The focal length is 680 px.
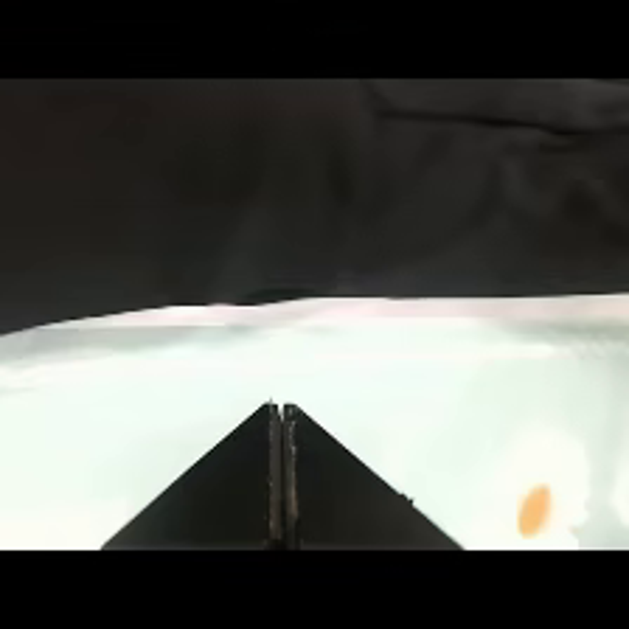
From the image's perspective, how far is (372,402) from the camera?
1.211 feet

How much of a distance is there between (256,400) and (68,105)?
0.510ft

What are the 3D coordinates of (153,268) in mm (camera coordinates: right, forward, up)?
(-59, 285, 24)

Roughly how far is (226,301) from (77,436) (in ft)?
0.286

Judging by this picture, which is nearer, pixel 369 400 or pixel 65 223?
pixel 65 223

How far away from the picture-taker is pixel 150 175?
281 mm

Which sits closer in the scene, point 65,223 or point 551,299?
point 65,223

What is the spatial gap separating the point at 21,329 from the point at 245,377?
4.17 inches

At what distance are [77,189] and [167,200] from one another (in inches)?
1.47

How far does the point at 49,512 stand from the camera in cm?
27.9

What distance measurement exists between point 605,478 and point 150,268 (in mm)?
386

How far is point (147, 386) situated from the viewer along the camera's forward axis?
0.297 metres

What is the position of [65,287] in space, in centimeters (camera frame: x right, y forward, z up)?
(-9.0, 26.6, 1.5)

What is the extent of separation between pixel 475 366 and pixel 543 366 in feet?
0.211

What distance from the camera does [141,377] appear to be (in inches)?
11.62

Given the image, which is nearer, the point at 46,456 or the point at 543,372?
the point at 46,456

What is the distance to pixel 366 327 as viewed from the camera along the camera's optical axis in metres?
0.361

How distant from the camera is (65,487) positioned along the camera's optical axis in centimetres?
28.1

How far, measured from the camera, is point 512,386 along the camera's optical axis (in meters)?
0.431

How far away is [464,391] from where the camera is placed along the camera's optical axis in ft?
1.339

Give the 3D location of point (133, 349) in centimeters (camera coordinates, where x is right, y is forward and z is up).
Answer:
(-6.9, 29.2, -1.0)
